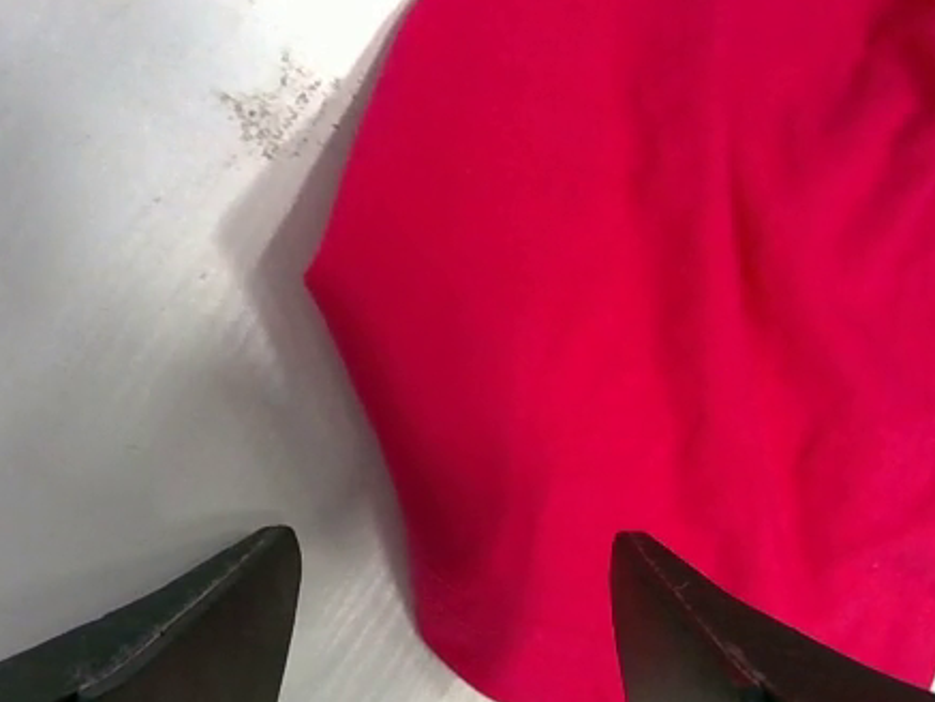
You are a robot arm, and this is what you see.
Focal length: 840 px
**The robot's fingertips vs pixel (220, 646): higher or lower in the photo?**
higher

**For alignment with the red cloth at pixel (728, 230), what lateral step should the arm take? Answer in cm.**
right 6.1 centimetres

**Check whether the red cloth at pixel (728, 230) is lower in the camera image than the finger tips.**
no

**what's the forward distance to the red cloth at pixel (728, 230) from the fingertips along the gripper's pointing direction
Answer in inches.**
3.1 inches

